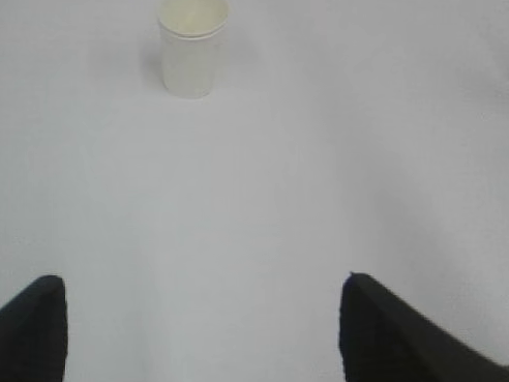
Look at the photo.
Prompt: fingers -> the upright paper cup at x=193, y=42: lateral, vertical, depth? Use a full sentence.
Response: The move that takes the tool tip to the upright paper cup at x=193, y=42, in its own frame, is 0.6cm to the left, 2.5cm up and 37.5cm forward.

